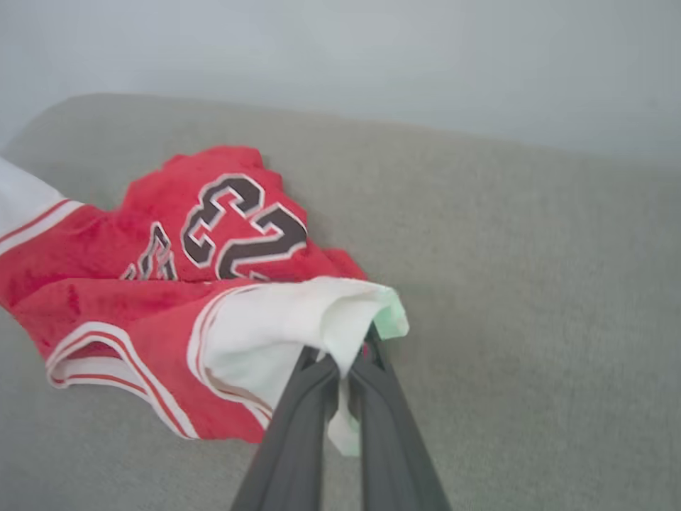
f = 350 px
Tell me the distance from the viewpoint to the point at (565,160).
Answer:
Estimated at 29.0 cm.
Give the range difference of the point at (542,204) relative to the point at (562,489).
Answer:
It's 8.1 cm deeper.
How far is the point at (575,188) from me, looking through this camera?
Answer:
About 27.5 cm.
